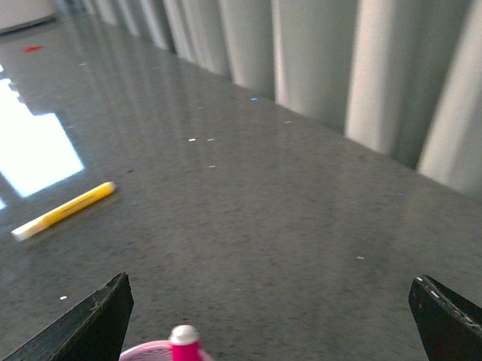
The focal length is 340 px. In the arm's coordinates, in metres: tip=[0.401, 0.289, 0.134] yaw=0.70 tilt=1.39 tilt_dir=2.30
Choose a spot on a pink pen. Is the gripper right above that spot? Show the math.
Pink pen: at (184, 336)
Going straight down, the gripper lands: below the picture
Error right in the picture ≈ -0.045 m
Error up in the picture ≈ 0.026 m
Picture right, in the arm's axes = (cos(yaw), sin(yaw)) = (cos(0.70), sin(0.70)) = (0.765, 0.644)
Picture up, in the arm's axes = (-sin(yaw), cos(yaw)) = (-0.644, 0.765)
Move = error right × picture right + error up × picture up = -0.045 × (0.765, 0.644) + 0.026 × (-0.644, 0.765) = (-0.051, -0.009) m
Goal = tip + move = (0.401, 0.289) + (-0.051, -0.009) = (0.350, 0.280) m
Length of the move = √((-0.051)² + (-0.009)²) = 0.052 m
Lined up (within 0.02 m)? 0.052 ≥ 0.02, so no
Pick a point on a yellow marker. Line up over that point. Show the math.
Yellow marker: at (92, 196)
Going straight down, the gripper lands: below the picture
Error right in the picture ≈ -0.233 m
Error up in the picture ≈ 0.297 m
Picture right, in the arm's axes = (cos(yaw), sin(yaw)) = (cos(0.70), sin(0.70)) = (0.765, 0.644)
Picture up, in the arm's axes = (-sin(yaw), cos(yaw)) = (-0.644, 0.765)
Move = error right × picture right + error up × picture up = -0.233 × (0.765, 0.644) + 0.297 × (-0.644, 0.765) = (-0.370, 0.077) m
Goal = tip + move = (0.401, 0.289) + (-0.370, 0.077) = (0.031, 0.366) m
Length of the move = √((-0.370)² + 0.077²) = 0.378 m
Already lined up (within 0.02 m)? 0.378 ≥ 0.02, so no
